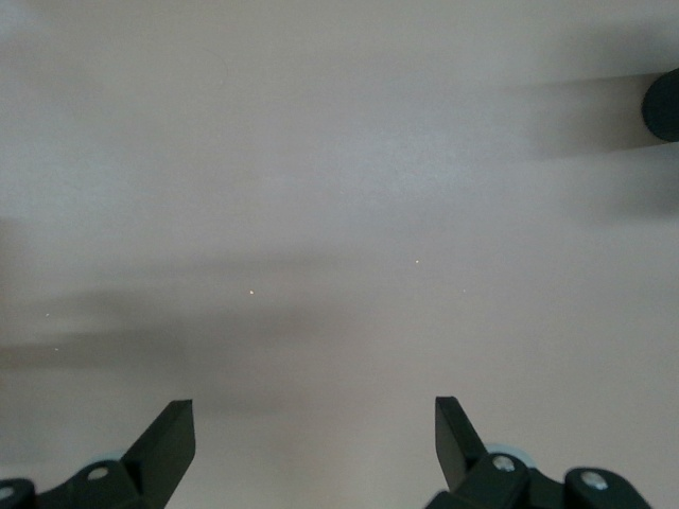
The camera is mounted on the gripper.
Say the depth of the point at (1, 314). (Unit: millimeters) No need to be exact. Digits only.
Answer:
622
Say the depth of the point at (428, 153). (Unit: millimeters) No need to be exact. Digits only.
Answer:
577
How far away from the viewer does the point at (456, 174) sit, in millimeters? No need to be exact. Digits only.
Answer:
580
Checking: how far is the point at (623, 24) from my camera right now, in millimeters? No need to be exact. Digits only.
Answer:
548
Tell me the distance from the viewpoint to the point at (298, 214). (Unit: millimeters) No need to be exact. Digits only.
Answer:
593
